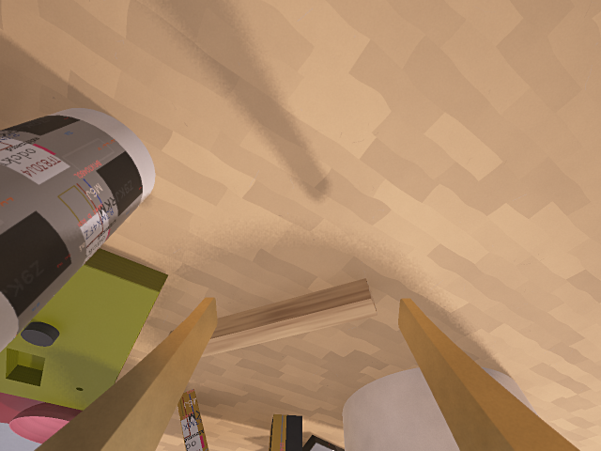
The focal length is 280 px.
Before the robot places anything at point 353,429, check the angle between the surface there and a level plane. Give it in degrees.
Roughly 88°
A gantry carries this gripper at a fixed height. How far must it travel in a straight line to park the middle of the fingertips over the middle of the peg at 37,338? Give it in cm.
Roughly 20.4 cm
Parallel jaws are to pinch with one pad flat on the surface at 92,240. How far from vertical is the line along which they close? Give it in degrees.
Roughly 90°
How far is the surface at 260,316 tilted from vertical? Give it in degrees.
Roughly 0°
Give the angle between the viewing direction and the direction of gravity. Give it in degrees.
Roughly 35°
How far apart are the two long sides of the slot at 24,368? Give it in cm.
Roughly 2.7 cm
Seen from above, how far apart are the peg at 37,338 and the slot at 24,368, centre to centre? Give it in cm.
Roughly 7.1 cm
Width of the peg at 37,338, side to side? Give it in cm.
Roughly 2.1 cm
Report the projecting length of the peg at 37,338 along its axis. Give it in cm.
Roughly 0.7 cm
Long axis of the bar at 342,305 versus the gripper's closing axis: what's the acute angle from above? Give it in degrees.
Roughly 21°
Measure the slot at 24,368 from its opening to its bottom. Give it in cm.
Roughly 1.3 cm
